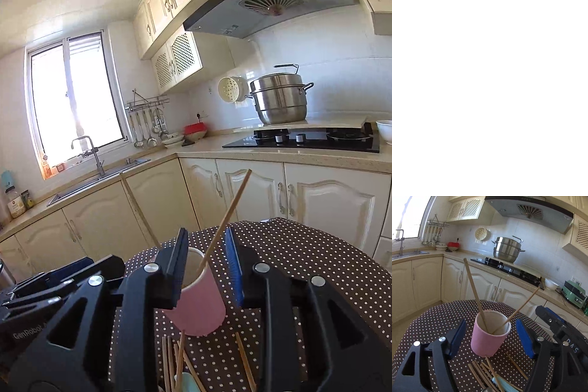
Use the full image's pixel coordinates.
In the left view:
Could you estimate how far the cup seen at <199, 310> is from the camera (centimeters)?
19.0 centimeters.
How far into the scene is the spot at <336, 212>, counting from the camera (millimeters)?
516 millimeters.
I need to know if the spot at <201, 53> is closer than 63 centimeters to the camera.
No.
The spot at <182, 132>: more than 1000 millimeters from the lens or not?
Yes.
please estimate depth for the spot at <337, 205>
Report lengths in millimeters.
503 millimeters.
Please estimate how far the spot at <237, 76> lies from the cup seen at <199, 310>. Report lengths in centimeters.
153.0 centimeters.
